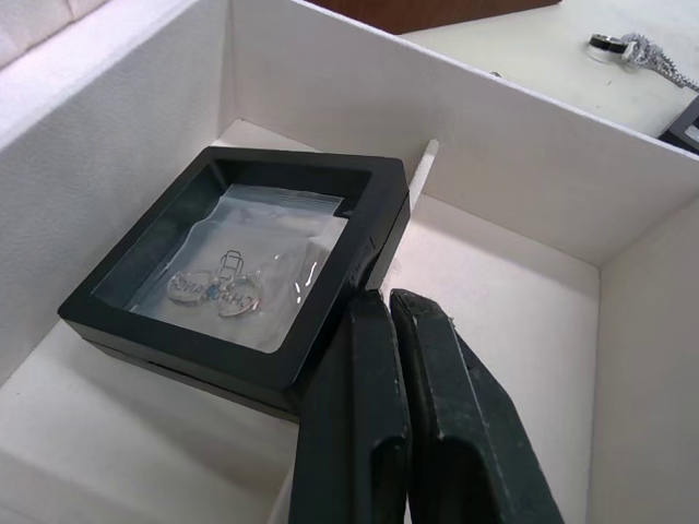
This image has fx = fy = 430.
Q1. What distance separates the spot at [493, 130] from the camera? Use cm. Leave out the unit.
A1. 13.3

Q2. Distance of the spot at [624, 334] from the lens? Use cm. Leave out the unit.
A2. 13.3

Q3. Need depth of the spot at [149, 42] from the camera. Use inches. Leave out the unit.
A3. 4.3

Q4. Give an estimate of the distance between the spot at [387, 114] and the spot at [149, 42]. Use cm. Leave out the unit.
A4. 7.2

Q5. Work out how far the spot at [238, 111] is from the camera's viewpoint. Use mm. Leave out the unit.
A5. 161

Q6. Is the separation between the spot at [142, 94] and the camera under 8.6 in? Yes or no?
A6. yes

